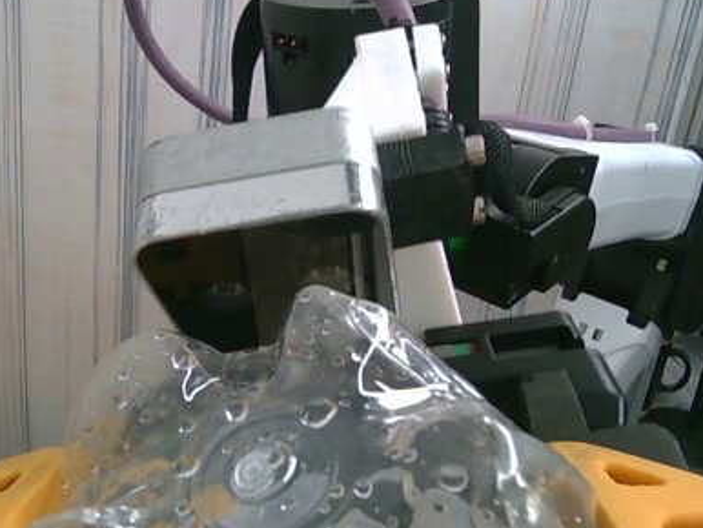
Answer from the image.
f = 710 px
Question: i need the depth for point <181, 423>
(A) 2 centimetres (B) 4 centimetres (C) 8 centimetres
Answer: C

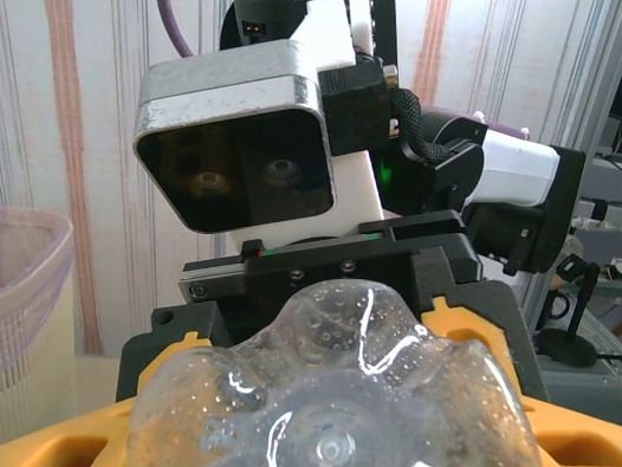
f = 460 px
Question: i need the depth for point <150, 93>
(A) 22 centimetres (B) 10 centimetres
Answer: B

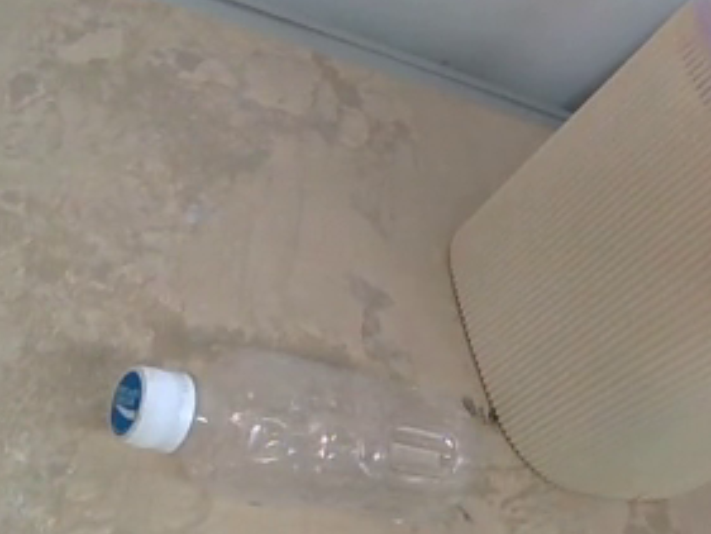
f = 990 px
Question: i need the depth for point <421, 385>
(A) 54 centimetres (B) 33 centimetres
Answer: A

